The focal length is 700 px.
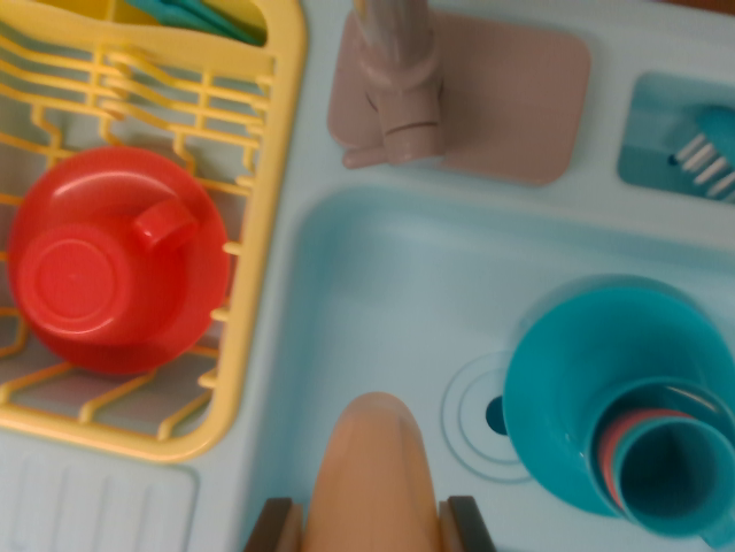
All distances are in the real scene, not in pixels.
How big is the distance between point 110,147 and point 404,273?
139mm

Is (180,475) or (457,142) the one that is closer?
(457,142)

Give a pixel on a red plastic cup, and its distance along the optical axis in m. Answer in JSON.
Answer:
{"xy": [114, 265], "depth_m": 0.275}

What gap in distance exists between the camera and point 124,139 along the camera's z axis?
318 millimetres

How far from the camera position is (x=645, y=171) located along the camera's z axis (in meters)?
0.290

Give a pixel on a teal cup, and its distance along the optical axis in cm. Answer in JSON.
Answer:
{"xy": [672, 472], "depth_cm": 28.2}

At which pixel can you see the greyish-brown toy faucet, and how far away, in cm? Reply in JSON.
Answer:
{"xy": [396, 81], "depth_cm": 19.8}

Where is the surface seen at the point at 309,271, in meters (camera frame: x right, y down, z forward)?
(-0.025, -0.005, 0.287)

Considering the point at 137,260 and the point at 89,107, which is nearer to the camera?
the point at 137,260

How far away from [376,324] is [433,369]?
0.033 m

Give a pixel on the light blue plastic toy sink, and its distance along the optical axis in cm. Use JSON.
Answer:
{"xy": [378, 298], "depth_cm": 31.9}

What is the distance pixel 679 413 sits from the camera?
9.72 inches

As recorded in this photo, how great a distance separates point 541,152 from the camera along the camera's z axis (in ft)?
0.789

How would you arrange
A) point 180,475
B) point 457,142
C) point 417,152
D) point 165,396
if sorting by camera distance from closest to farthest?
point 417,152
point 457,142
point 180,475
point 165,396

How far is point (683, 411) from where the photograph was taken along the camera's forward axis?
27.1 centimetres

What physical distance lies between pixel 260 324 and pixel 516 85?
124mm

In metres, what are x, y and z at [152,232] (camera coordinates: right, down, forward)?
(-0.088, -0.020, 0.283)

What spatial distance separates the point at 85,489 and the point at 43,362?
74 mm

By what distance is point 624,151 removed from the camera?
0.953 feet

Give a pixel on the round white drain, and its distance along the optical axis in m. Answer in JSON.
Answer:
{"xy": [470, 419], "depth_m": 0.319}

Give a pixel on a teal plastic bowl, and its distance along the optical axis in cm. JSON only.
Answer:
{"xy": [587, 378], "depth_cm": 30.6}

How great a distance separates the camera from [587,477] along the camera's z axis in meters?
0.305

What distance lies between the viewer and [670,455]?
28.8cm
